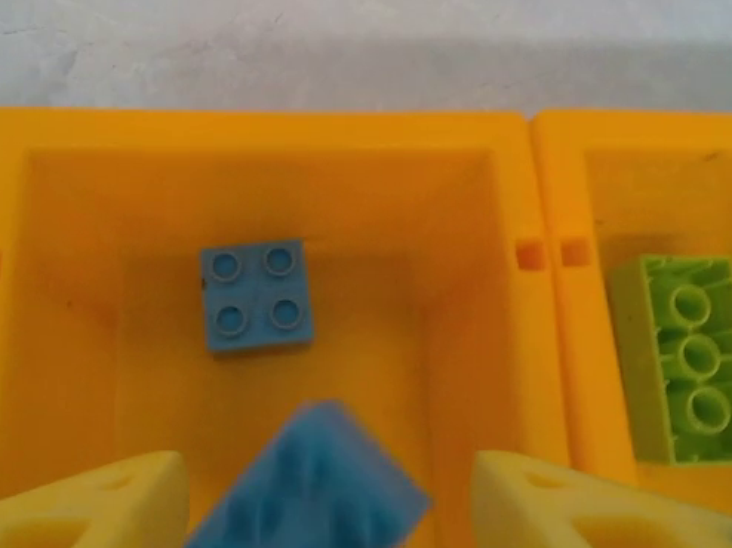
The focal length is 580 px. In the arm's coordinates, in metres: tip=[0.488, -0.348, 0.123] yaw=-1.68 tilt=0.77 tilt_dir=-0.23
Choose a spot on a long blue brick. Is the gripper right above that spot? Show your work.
Long blue brick: pixel (304, 519)
Spot straight below the gripper: (307, 473)
Offset right in the image ~ 0.000 m
Offset up in the image ~ -0.009 m
Image right, in the arm's axes = (cos(yaw), sin(yaw)) = (cos(-1.68), sin(-1.68)) = (-0.109, -0.994)
Image up, in the arm's axes = (-sin(yaw), cos(yaw)) = (0.994, -0.109)
Move = offset right * image right + offset up * image up = 0.000 * (-0.109, -0.994) + (-0.009) * (0.994, -0.109) = (-0.009, 0.001) m
Target = tip + move = (0.488, -0.348) + (-0.009, 0.001) = (0.479, -0.347) m
Length of the move = sqrt((-0.009)**2 + 0.001**2) = 0.009 m
Lined up (within 0.02 m)? 0.009 < 0.02, so yes
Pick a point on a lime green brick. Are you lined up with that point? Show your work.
Lime green brick: pixel (691, 357)
Spot straight below the gripper: (307, 473)
Offset right in the image ~ 0.123 m
Offset up in the image ~ 0.032 m
Image right, in the arm's axes = (cos(yaw), sin(yaw)) = (cos(-1.68), sin(-1.68)) = (-0.109, -0.994)
Image up, in the arm's axes = (-sin(yaw), cos(yaw)) = (0.994, -0.109)
Move = offset right * image right + offset up * image up = 0.123 * (-0.109, -0.994) + 0.032 * (0.994, -0.109) = (0.018, -0.126) m
Target = tip + move = (0.488, -0.348) + (0.018, -0.126) = (0.506, -0.474) m
Length of the move = sqrt(0.018**2 + (-0.126)**2) = 0.127 m
Lined up (within 0.02 m)? 0.127 >= 0.02, so no
